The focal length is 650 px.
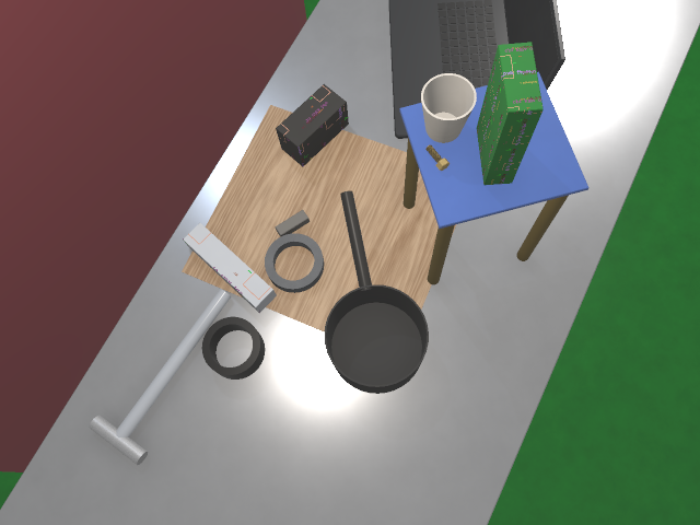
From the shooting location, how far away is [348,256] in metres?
1.21

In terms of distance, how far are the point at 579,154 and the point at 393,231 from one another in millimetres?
385

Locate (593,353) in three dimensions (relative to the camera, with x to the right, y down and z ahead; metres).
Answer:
(0.762, 0.286, 2.071)

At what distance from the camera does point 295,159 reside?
1.27m

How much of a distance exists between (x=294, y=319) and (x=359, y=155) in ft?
1.15

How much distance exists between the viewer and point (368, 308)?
3.834ft

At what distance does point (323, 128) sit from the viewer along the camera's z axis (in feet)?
4.02

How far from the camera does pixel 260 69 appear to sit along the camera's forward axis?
76.43 inches

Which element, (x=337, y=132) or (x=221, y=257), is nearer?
(x=221, y=257)

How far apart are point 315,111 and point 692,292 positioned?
4.973 ft

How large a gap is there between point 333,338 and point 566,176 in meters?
0.48

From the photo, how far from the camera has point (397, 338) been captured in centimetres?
114.8

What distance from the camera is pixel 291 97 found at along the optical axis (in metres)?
1.33

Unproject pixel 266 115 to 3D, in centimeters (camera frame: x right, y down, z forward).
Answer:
(-17.1, -30.0, 131.5)

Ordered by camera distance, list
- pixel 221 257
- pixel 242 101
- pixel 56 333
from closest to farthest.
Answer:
pixel 221 257, pixel 56 333, pixel 242 101

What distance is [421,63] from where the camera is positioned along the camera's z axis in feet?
4.34

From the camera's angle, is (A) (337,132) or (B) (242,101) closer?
(A) (337,132)
